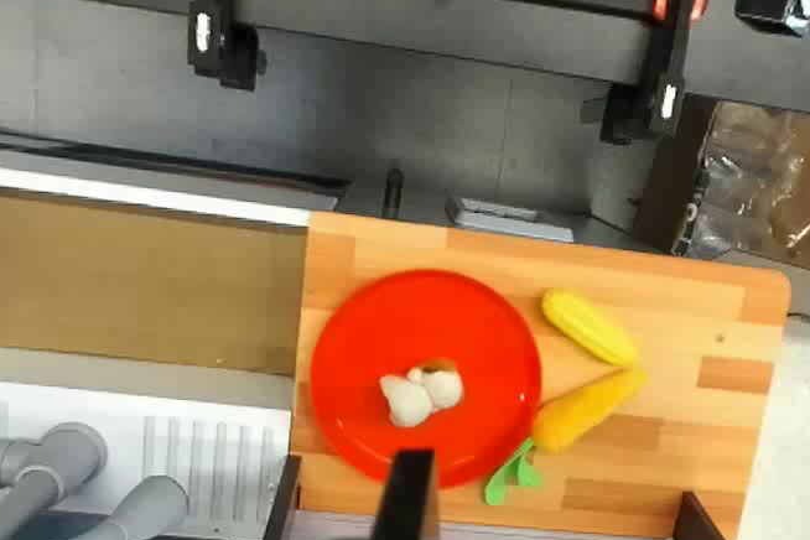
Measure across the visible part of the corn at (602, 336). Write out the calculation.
Actual size: about 9.0 cm
Opposite edges: (543, 294), (636, 361)
Size in pixels = sqrt((636 - 543)^2 + (361 - 294)^2) = 115 px
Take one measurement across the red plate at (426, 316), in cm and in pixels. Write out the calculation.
Actual size: about 18.4 cm
Opposite edges: (311, 363), (540, 391)
Size in pixels = sqrt((540 - 311)^2 + (391 - 363)^2) = 231 px
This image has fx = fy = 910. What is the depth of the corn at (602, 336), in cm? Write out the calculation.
Depth = focal length * actual size / size in pixels = 910 * 9.0 / 115 = 71.2 cm
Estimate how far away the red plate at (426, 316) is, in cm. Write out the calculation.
Depth = focal length * actual size / size in pixels = 910 * 18.4 / 231 = 72.5 cm
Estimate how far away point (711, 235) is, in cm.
128.6
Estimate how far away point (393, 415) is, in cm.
73.1
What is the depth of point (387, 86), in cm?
124.7
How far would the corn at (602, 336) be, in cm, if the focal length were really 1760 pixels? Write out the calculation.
Depth = focal length * actual size / size in pixels = 1760 * 9.0 / 115 = 137.7 cm
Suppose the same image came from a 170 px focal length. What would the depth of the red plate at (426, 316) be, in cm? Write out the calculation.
Depth = focal length * actual size / size in pixels = 170 * 18.4 / 231 = 13.5 cm
